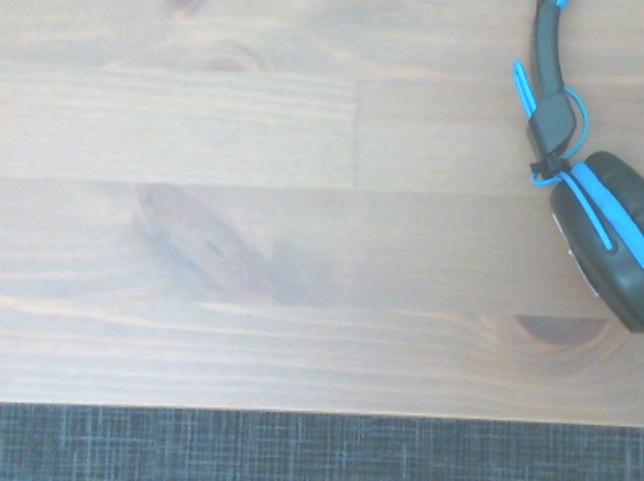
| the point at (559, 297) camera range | 37.2 centimeters |
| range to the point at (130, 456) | 114.5 centimeters |
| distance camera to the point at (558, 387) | 37.2 centimeters |
